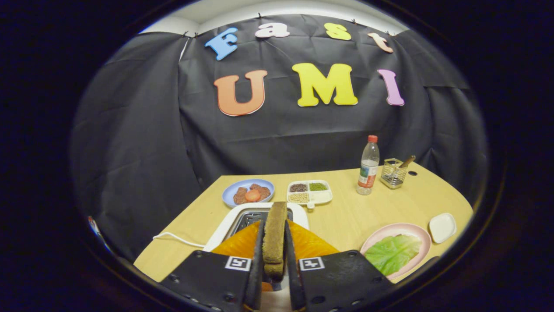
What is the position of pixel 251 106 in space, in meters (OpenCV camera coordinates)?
(-0.141, -0.317, 0.733)

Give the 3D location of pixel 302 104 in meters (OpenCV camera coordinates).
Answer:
(0.138, -0.320, 0.715)

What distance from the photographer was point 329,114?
0.712m

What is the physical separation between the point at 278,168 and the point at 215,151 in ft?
1.325

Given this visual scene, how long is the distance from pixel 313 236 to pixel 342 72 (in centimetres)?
91.4

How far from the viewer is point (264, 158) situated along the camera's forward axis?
2.624 ft

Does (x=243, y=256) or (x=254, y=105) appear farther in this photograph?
(x=254, y=105)

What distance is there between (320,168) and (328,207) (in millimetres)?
420

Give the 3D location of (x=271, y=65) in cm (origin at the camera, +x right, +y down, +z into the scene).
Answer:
(-3.3, -60.6, 65.8)

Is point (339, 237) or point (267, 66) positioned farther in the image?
point (267, 66)

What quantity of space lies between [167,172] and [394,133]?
1.411m

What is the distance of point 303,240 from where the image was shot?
8.9 centimetres

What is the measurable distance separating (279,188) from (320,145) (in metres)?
0.378

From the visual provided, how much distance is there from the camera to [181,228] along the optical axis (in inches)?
12.57

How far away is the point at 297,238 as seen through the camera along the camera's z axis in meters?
0.094

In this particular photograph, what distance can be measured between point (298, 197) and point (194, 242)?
1.237ft

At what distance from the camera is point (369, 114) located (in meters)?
0.675

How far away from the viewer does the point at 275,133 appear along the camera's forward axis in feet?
2.501

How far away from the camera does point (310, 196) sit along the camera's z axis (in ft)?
1.485

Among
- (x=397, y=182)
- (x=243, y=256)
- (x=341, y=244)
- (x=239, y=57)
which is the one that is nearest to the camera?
(x=243, y=256)

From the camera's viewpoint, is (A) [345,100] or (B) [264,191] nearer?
(B) [264,191]

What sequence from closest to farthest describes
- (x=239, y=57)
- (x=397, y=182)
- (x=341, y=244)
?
(x=341, y=244) < (x=397, y=182) < (x=239, y=57)

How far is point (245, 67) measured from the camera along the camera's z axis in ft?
2.191
